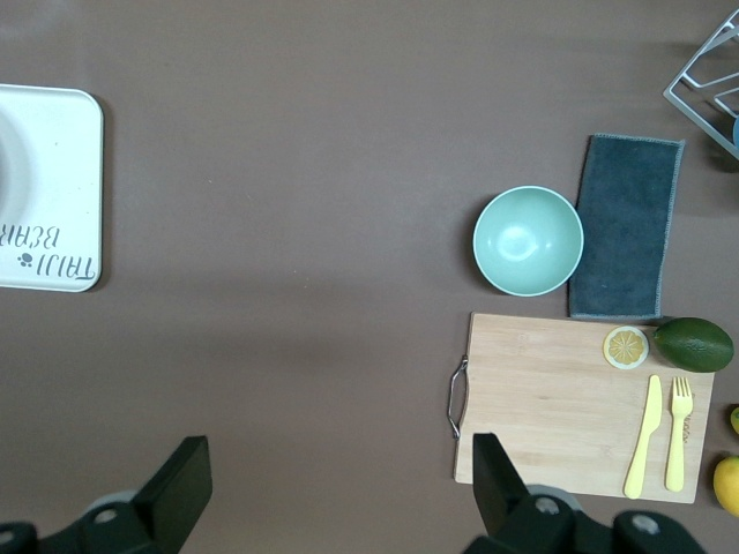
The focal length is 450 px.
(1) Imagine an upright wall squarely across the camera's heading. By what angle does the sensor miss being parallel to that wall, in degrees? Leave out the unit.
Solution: 85
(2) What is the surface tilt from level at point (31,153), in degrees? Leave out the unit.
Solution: 0
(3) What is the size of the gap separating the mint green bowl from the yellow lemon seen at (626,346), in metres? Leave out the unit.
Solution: 0.11
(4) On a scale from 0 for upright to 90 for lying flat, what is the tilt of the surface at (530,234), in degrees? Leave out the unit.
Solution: 77
